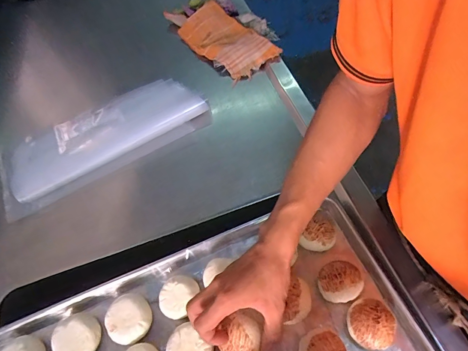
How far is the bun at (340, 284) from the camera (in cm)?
45.2
